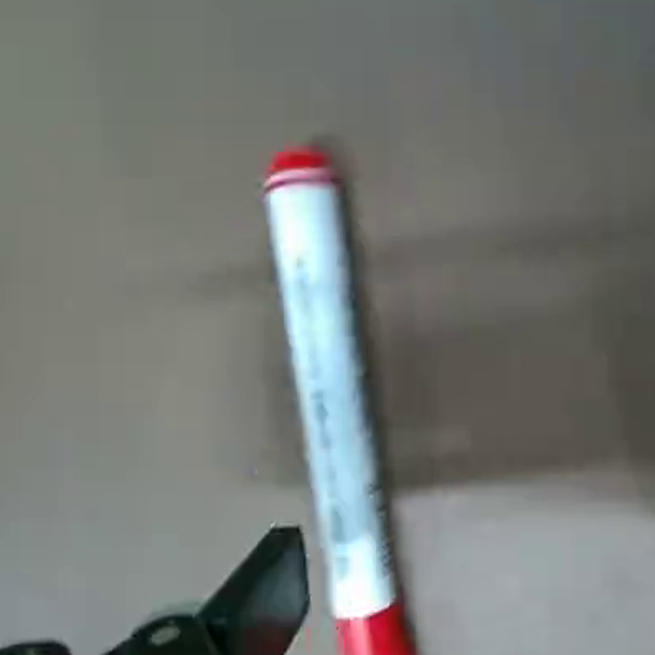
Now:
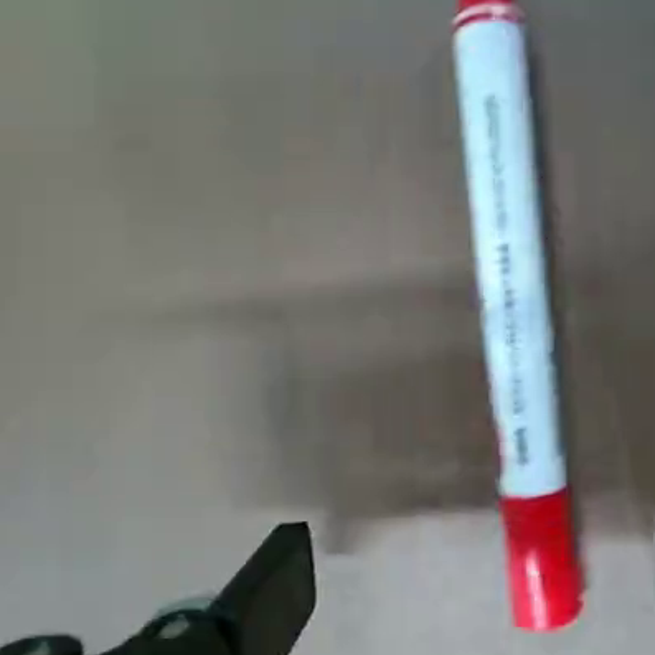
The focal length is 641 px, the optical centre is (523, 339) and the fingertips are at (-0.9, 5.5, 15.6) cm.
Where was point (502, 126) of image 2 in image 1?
[311, 279]
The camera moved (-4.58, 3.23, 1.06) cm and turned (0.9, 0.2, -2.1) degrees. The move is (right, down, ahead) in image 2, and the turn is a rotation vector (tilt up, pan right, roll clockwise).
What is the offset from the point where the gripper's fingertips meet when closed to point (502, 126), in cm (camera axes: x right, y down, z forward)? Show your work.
In image 1: (311, 279)
Lens distortion: small
Without the rotation = (311, 279) rotated by (-0.9, -0.2, 2.1) degrees = (311, 281)
Shift in x = 311 - 502 = -191 px
Pixels from centre = 311 - 523 = -212 px
Depth = (focal length * move right - pixels from centre * move ahead) / shift = (641 * (-4.58) - (-212) * 1.06) / (-191) = (-2935.78 - (-224.72)) / (-191) = -2711.06 / (-191) = 14.2 cm
Right of the camera = (x - centre x) * depth / focal length = (502 - 523) * 14.2 / 641 = -0.5 cm
Down from the camera = (y - centre y) * depth / focal length = (126 - 339) * 14.2 / 641 = -4.7 cm
Offset = (right, down, depth) - fingertips = (-0.5, -4.7, 14.2) - (-0.9, 5.5, 15.6) = (0.4, -10.2, -1.4) cm
Would closing now pinch that exact spot? no
